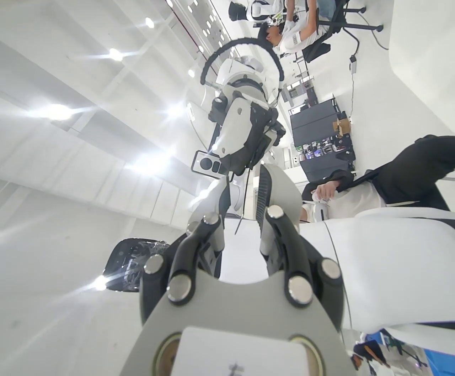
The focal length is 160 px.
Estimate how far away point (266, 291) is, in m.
0.060
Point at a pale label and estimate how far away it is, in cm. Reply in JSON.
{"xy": [234, 356], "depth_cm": 4.4}
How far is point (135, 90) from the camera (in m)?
4.272
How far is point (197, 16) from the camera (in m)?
5.021
